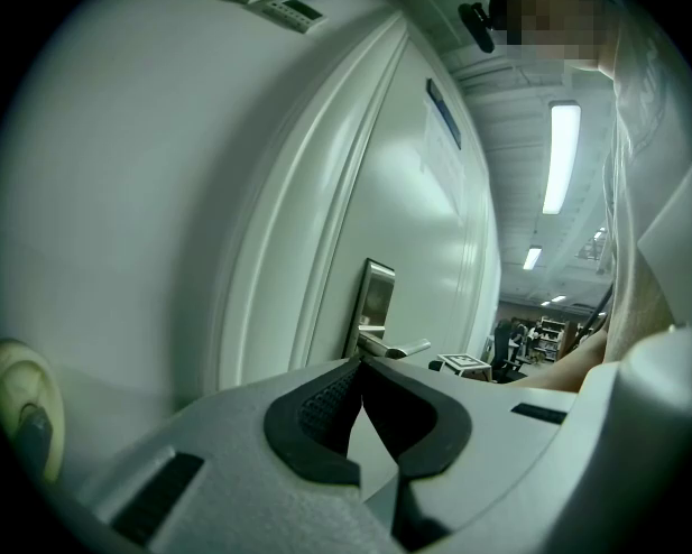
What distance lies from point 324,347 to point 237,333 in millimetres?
125

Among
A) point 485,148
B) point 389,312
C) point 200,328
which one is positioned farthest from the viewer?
point 485,148

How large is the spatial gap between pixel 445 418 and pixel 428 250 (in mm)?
395

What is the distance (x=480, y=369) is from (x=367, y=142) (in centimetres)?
38.3

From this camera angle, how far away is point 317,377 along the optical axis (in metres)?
0.077

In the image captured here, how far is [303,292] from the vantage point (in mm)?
184

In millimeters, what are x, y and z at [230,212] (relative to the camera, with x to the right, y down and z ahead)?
(-103, -57, 129)

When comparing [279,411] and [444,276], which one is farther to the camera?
[444,276]

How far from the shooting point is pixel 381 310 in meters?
0.272

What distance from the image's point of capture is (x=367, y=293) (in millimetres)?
247

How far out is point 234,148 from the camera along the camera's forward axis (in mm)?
120

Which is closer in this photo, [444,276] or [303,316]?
[303,316]

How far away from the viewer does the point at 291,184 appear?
0.141 meters

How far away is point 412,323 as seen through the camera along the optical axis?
0.370 m

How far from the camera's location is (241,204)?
133 mm

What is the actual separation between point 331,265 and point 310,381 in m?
0.155

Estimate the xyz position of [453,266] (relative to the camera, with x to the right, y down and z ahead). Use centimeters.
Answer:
(36.6, -3.5, 51.3)

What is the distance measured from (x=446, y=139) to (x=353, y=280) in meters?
0.596

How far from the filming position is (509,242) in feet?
6.701

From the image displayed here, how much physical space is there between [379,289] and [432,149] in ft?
1.351

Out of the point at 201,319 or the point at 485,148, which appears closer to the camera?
the point at 201,319

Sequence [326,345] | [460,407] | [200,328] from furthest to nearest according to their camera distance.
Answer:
[326,345]
[200,328]
[460,407]

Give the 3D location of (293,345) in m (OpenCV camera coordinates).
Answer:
(-0.061, 0.080, 0.185)
